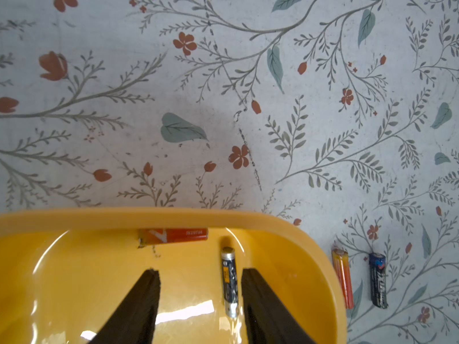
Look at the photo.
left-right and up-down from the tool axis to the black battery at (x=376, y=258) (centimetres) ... 14.6 to the right / 5.0 down
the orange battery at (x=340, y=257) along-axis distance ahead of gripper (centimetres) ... 4.7
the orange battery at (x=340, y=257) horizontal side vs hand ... right
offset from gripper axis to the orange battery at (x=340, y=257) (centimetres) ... 10.9 to the right / 4.1 down
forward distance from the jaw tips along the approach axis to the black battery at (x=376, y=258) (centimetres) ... 5.2
